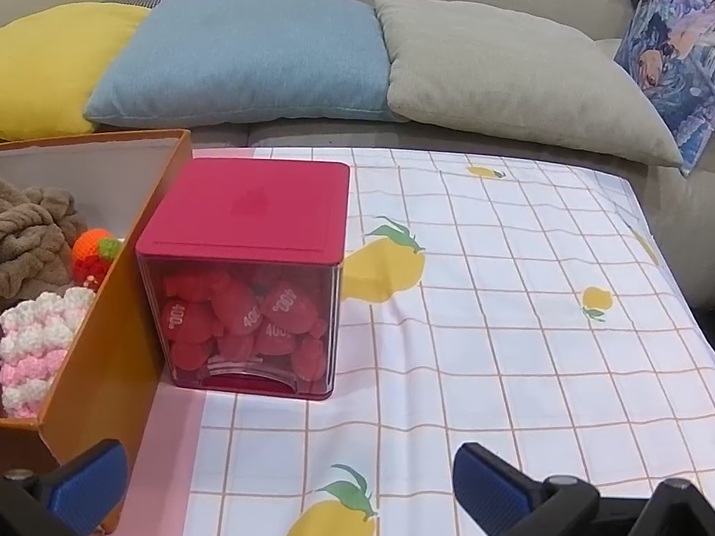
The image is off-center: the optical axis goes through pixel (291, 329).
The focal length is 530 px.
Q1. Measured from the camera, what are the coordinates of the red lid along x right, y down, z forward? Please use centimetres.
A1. (-1.7, -6.7, 31.3)

